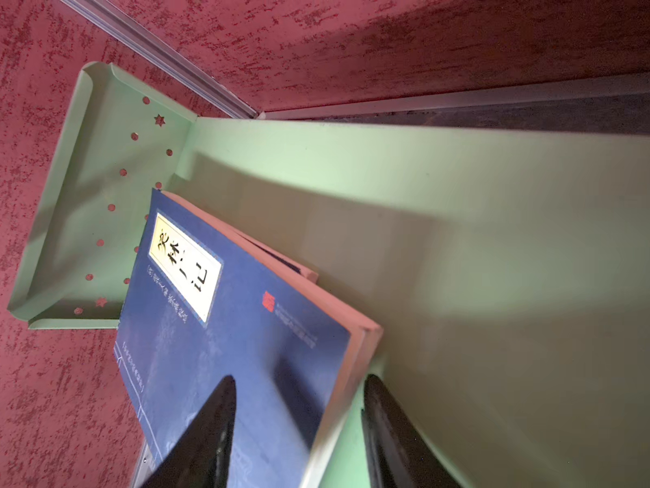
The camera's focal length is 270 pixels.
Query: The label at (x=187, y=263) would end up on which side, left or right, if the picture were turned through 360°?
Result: Left.
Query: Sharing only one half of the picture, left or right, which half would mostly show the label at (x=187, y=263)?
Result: Left.
